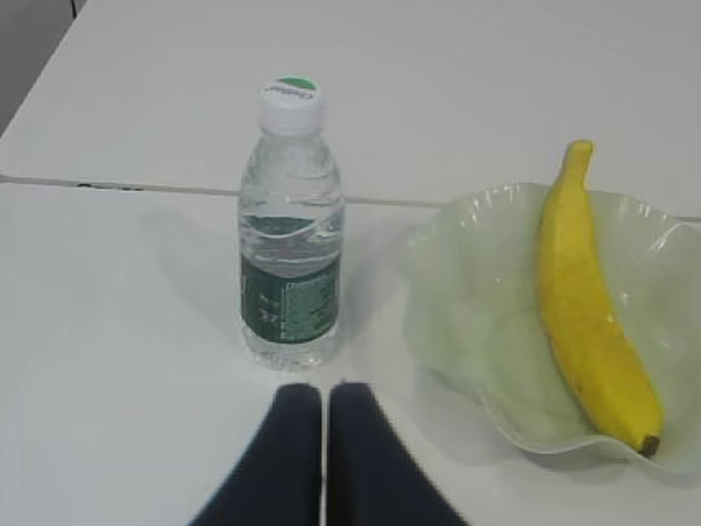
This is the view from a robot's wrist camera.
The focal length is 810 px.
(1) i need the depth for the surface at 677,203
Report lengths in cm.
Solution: Roughly 63.4 cm.
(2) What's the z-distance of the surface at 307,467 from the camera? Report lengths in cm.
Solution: 9.3 cm from the camera.
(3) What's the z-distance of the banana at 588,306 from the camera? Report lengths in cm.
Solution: 48.6 cm or so.
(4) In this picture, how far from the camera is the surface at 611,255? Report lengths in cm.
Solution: The depth is 53.3 cm.
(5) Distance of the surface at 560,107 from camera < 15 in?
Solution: No.
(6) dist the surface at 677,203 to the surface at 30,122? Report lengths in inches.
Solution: It comes to 20.6 in.
